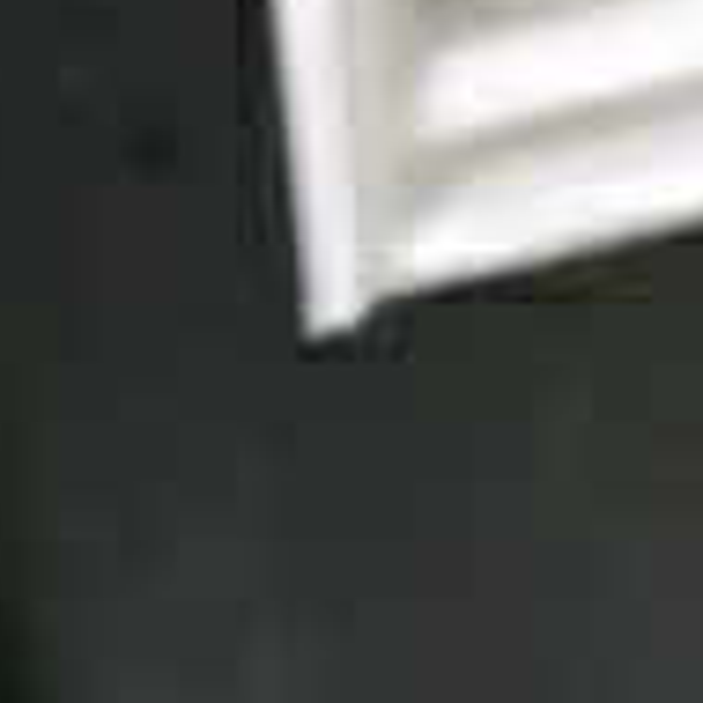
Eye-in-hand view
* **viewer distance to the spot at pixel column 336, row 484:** 20.8 centimetres
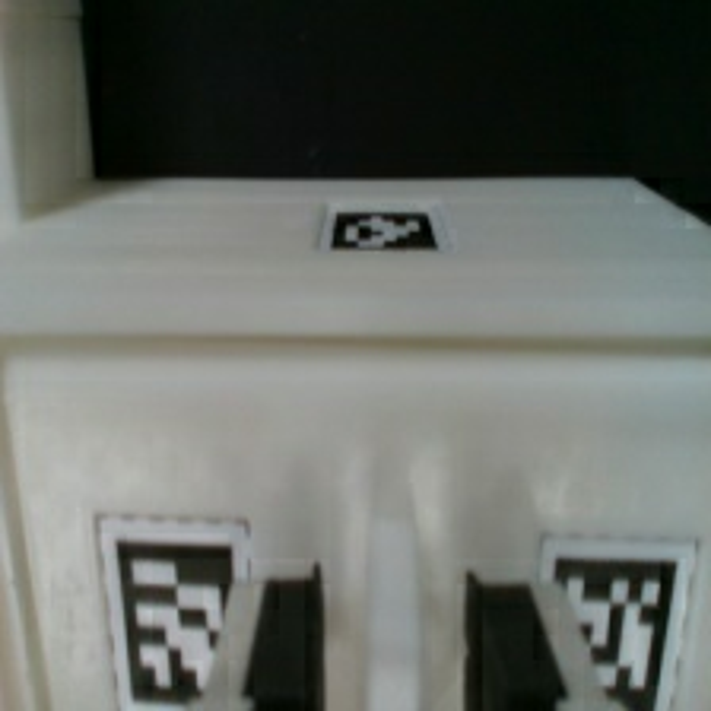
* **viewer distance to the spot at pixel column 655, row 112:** 12.3 centimetres
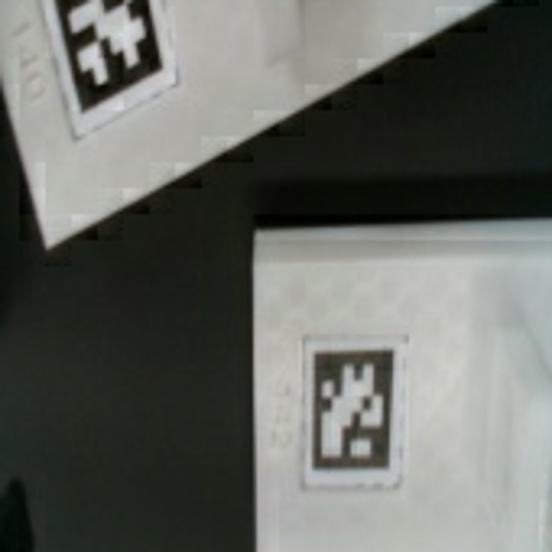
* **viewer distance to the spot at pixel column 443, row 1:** 11.0 centimetres
